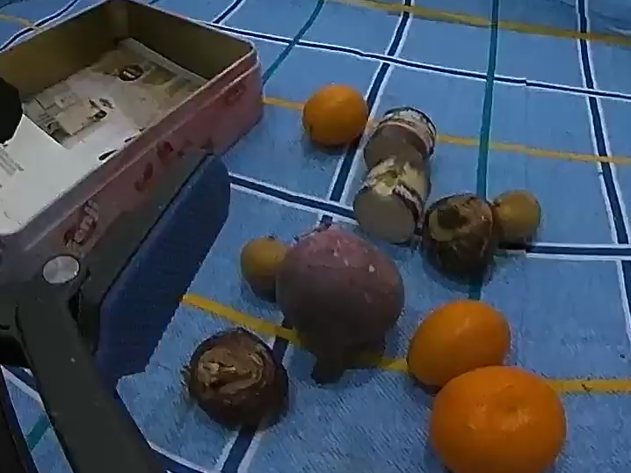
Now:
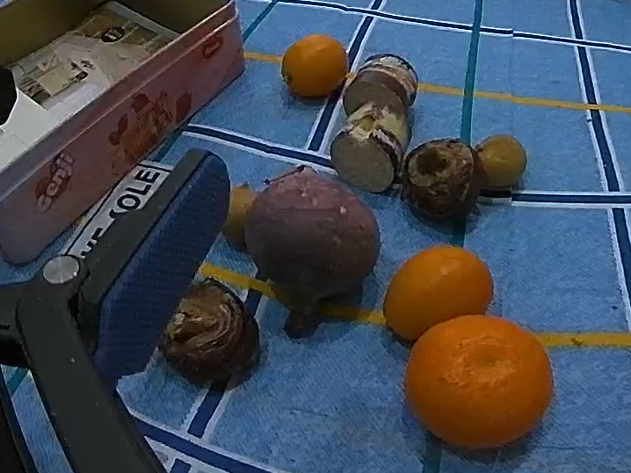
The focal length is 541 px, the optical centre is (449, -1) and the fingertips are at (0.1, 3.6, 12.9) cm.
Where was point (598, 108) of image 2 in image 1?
[608, 160]
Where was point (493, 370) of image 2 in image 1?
[514, 417]
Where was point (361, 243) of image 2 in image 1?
[388, 298]
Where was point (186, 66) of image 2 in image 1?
[210, 113]
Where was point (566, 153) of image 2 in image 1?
[578, 206]
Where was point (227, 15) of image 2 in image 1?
[249, 63]
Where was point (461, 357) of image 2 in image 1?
[485, 405]
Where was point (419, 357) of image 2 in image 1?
[443, 404]
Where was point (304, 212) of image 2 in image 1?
[335, 270]
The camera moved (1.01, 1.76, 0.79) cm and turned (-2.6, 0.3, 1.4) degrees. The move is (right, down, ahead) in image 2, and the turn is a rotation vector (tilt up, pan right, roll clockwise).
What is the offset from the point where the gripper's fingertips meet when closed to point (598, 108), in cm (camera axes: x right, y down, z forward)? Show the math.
Match in image 1: (608, 160)
Lens distortion: too large to triangulate
Estimated depth ≈ 31.0 cm
Right of the camera ≈ 8.9 cm
Down from the camera ≈ 6.5 cm
Offset = (right, down, depth) - fingertips = (8.9, 6.5, 31.0) - (0.1, 3.6, 12.9) = (8.8, 2.9, 18.1) cm
Would the fingertips close on that exact spot? no
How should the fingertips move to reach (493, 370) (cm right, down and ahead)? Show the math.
Match in image 1: (514, 417)
Lens distortion: too large to triangulate
Estimated depth ≈ 13.3 cm
Right of the camera ≈ 1.3 cm
Down from the camera ≈ 11.0 cm
Offset = (right, down, depth) - fingertips = (1.3, 11.0, 13.3) - (0.1, 3.6, 12.9) = (1.2, 7.4, 0.4) cm
Would the fingertips close on that exact spot? no
